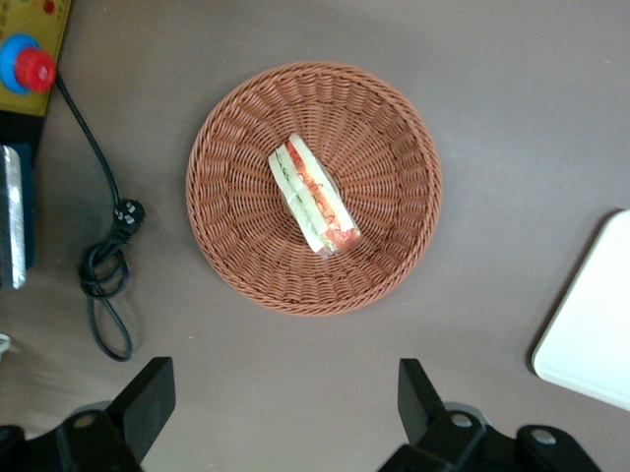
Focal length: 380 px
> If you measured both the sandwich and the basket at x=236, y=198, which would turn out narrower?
the sandwich
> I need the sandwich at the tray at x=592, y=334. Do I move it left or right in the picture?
right
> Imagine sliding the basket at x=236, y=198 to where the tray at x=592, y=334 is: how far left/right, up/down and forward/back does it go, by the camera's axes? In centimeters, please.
right: 49.7 centimeters, down: 18.9 centimeters and forward: 6.4 centimeters
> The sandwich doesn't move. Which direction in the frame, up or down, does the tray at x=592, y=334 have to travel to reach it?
up
